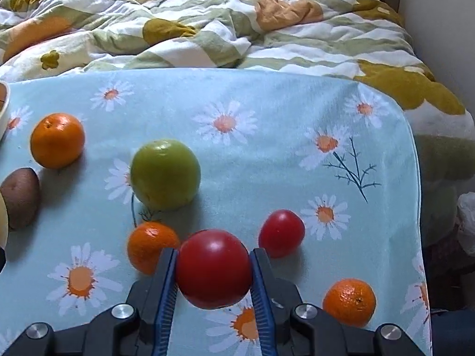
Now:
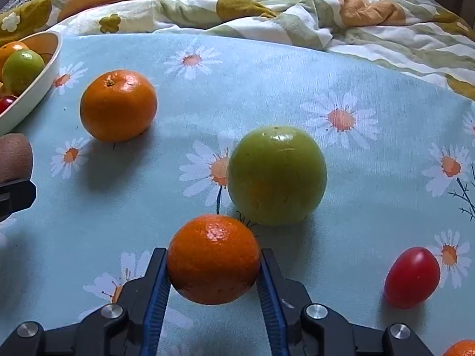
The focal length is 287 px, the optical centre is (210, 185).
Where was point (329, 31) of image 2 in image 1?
[247, 39]
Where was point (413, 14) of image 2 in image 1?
[331, 8]
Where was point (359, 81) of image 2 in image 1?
[243, 88]
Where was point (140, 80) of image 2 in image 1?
[70, 120]
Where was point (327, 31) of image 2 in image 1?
[245, 39]
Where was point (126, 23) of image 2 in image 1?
[64, 58]
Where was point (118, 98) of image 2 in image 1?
[55, 136]
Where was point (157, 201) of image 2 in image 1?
[91, 206]
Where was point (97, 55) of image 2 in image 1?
[39, 99]
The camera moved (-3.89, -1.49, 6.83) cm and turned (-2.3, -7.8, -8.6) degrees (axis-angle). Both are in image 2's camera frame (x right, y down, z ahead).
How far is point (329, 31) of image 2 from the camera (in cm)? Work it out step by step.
Same point in image 1: (247, 39)
Lens distortion: too large to triangulate
Depth by eye ≈ 56.1 cm
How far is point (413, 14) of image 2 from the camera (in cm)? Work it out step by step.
Same point in image 1: (331, 8)
Lens distortion: too large to triangulate
Depth by eye ≈ 56.0 cm
